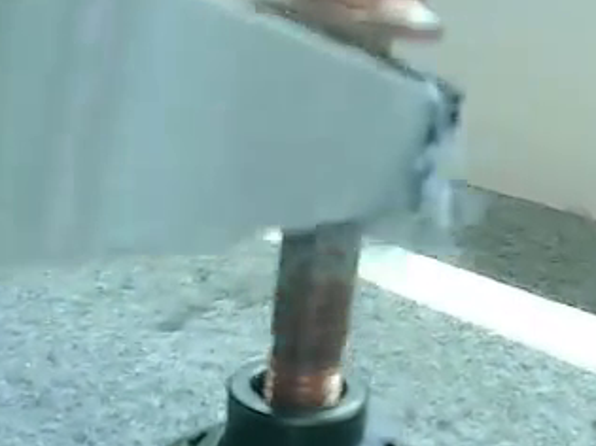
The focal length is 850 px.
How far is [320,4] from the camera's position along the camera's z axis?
0.09 m

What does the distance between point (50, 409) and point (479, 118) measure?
307 millimetres

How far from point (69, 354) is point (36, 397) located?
0.03m

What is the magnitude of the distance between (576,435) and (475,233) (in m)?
0.17

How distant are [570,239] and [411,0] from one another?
1.324 ft

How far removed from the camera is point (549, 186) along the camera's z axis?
1.646ft

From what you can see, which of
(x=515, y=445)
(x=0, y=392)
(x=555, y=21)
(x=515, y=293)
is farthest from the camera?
(x=555, y=21)

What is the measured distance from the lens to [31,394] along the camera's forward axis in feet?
1.13

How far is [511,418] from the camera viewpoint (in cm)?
32.9

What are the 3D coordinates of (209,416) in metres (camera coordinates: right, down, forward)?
(-0.035, 0.076, 0.330)

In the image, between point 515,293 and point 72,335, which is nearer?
point 72,335

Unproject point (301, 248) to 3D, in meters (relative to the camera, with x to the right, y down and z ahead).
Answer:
(0.000, 0.003, 0.110)

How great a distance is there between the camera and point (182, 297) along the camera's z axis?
409 mm

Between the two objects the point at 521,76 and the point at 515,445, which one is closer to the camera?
the point at 515,445

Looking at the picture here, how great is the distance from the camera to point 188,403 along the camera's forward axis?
0.34 metres

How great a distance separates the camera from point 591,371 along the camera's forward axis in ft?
1.17

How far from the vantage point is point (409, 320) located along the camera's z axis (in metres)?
0.39

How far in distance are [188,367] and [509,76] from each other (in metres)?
0.26

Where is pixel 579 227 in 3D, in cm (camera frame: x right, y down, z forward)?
(16.0, 0.3, 47.8)

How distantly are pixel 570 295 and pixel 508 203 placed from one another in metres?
0.10

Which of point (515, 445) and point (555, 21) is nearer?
point (515, 445)

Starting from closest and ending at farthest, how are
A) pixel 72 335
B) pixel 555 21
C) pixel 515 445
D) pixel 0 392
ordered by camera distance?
pixel 515 445, pixel 0 392, pixel 72 335, pixel 555 21

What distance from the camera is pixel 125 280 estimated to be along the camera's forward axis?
0.42 m
